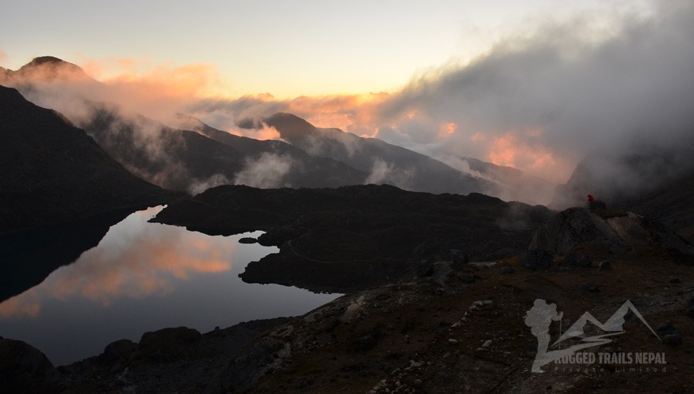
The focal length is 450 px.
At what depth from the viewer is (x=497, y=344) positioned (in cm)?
4094

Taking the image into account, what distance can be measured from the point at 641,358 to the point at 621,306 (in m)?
11.1

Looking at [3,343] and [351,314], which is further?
[3,343]

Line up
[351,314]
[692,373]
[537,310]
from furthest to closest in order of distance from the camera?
[351,314], [537,310], [692,373]

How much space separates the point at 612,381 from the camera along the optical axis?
104 ft

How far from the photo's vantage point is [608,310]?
144 ft

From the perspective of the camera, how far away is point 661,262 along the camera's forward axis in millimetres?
56875

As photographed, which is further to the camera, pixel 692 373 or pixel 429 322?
pixel 429 322

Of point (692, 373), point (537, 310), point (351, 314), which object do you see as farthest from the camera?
point (351, 314)

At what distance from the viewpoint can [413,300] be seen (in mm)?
54938

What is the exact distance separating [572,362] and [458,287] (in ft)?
67.9

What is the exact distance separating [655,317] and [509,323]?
12.6 m

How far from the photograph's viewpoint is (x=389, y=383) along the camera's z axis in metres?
37.7

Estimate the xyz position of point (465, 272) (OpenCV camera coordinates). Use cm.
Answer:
(1581, 1003, 5975)

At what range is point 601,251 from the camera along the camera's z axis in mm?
61688

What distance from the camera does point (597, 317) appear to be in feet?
141

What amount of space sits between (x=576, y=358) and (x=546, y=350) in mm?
2733

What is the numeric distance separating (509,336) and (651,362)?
1158 centimetres

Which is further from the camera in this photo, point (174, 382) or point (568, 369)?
point (174, 382)

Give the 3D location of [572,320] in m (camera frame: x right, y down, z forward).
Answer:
(21.69, 11.85, 43.06)

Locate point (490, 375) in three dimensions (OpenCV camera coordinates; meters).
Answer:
(11.65, 14.46, 36.31)

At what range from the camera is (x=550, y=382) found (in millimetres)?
33344

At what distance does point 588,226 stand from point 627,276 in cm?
1744
